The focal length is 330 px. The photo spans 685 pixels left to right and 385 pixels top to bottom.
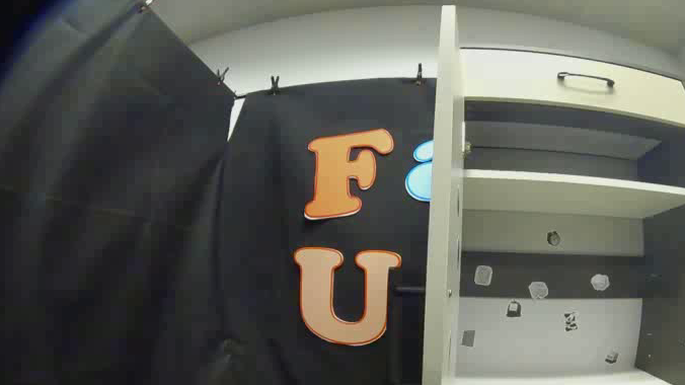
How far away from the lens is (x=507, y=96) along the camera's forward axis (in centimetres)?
54.8

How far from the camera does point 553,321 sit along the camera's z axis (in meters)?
0.593

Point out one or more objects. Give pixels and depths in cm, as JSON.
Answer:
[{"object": "shoe cabinet", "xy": [567, 187], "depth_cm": 48.7}]

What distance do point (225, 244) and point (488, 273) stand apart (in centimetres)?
85.6

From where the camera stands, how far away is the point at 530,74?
0.548m

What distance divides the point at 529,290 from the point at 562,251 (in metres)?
0.140

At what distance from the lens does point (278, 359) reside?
36.19 inches

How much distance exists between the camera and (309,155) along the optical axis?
111.4cm

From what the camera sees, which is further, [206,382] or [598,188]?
[206,382]

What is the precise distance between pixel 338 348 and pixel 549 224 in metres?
0.722

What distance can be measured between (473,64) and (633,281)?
72.6 centimetres

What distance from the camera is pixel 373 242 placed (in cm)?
93.9

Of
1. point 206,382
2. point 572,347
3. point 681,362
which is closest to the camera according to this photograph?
point 681,362

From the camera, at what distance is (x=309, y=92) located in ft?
4.075

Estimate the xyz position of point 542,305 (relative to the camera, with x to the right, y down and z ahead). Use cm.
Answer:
(46.7, 29.6, 61.5)

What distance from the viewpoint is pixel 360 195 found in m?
1.002

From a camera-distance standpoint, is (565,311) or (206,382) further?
(206,382)

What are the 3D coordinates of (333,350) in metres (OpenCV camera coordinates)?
(-0.050, 0.526, 0.872)
